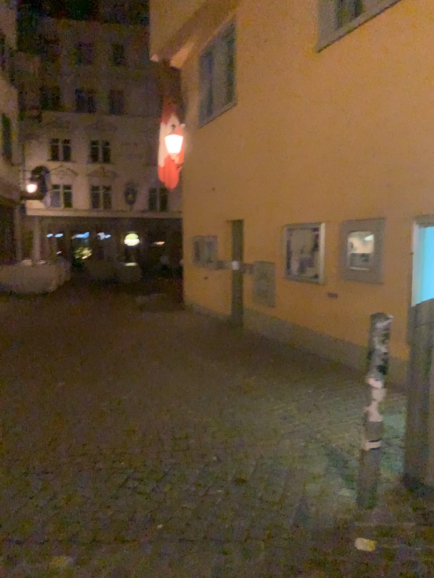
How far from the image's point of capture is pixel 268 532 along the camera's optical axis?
8.50ft

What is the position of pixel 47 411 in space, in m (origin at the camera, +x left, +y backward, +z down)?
(1.55, -4.45, 1.18)

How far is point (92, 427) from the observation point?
409cm

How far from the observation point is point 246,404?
4695 millimetres

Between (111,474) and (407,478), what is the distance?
6.29 feet

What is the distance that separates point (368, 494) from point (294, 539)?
2.28ft

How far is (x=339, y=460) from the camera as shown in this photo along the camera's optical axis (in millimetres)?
3439

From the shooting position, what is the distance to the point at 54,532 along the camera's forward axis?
8.57 feet

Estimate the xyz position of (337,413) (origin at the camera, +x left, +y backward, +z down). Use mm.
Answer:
(-1100, -4402, 1191)

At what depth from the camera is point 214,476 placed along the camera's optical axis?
10.5 feet

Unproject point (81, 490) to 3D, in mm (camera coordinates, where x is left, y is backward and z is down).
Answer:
(855, -3064, 1317)

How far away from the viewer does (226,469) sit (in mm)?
3309

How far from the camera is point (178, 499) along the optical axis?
2936mm

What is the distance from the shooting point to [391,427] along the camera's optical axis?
3.62 meters
